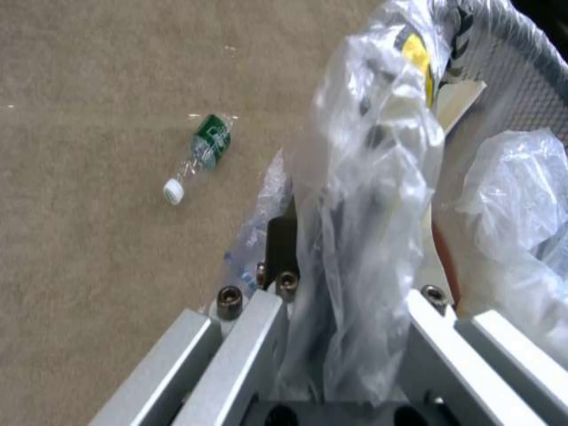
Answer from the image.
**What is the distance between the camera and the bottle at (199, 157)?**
Maybe 53.5 cm.

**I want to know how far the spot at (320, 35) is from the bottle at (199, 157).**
~50.2 cm

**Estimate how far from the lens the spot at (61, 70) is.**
I'd say 49.3 cm.

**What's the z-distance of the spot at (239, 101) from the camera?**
Its depth is about 62.0 cm.

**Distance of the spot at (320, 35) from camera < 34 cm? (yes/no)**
No

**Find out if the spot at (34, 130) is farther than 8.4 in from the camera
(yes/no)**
Yes

